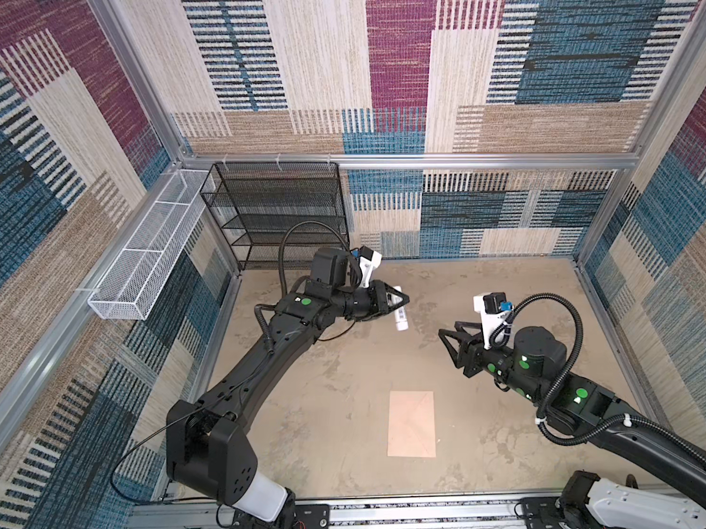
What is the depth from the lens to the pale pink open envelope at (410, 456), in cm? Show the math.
Actual size ≈ 11.5 cm
Opposite edges: (386, 455), (435, 457)
Apparent size = √((435 - 386)² + (457 - 455)²) = 49 px
Focal length ≈ 360 px
Depth = focal length × actual size / apparent size = 360 × 11.5 / 49 = 84.5 cm
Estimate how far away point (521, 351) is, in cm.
51.4
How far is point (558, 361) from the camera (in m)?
0.496
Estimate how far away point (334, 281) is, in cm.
63.3
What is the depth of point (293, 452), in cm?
84.5
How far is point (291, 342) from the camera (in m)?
0.534
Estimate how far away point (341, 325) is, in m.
1.067
